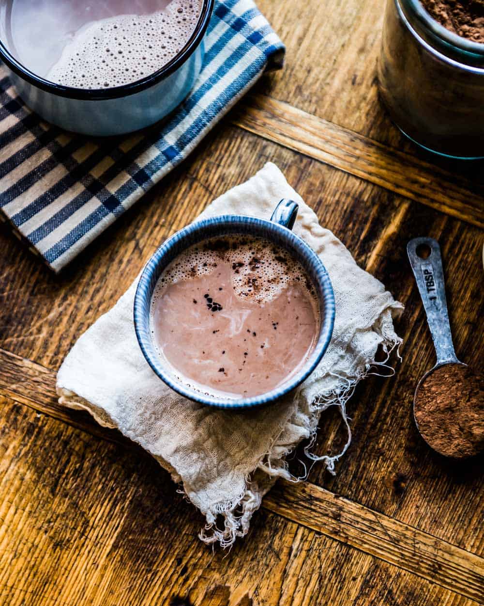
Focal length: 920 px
| the white cloth napkin at (x=232, y=436) measured width (cm) | 13.1 |
| object width the blue striped mug (cm) | 8.7 |
| d(the spoon handle at (x=432, y=293), the white cloth napkin at (x=232, y=436)) (cm) | 12.0 |
| the spoon handle at (x=432, y=293) length estimate (cm) | 6.2 |
| the blue striped mug depth (cm) | 42.1 |
